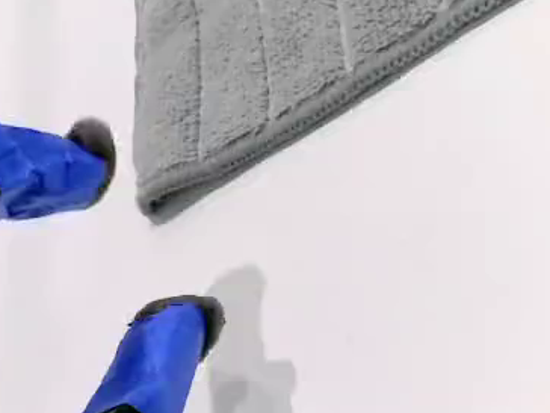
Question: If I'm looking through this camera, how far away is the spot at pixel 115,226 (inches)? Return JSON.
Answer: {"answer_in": 9.4}

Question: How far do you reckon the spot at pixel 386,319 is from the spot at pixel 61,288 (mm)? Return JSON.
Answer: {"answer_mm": 145}

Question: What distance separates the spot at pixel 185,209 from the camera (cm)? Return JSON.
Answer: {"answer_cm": 21.4}

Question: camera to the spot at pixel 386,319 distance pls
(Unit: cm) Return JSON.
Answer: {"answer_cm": 14.9}

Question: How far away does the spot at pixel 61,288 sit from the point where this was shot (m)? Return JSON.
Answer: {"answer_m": 0.250}

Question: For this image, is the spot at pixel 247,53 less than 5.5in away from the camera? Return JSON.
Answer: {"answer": false}

